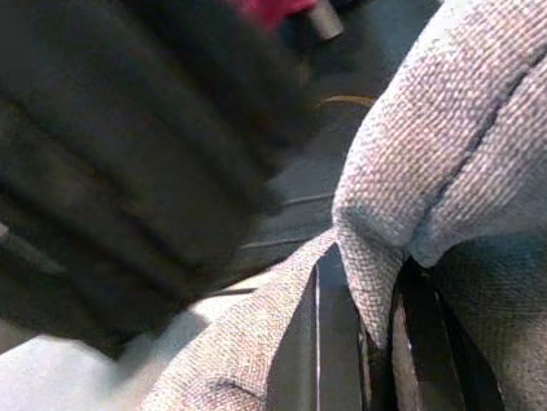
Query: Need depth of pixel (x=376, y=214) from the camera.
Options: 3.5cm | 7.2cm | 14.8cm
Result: 7.2cm
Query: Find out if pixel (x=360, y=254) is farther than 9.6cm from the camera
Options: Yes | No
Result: No
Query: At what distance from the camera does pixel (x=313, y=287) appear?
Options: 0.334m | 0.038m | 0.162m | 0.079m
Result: 0.079m
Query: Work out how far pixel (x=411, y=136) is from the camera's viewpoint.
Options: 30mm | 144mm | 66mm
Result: 66mm
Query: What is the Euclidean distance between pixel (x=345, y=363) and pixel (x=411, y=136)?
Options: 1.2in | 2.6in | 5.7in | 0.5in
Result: 1.2in
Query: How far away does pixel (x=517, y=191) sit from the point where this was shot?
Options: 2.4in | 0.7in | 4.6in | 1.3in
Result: 2.4in
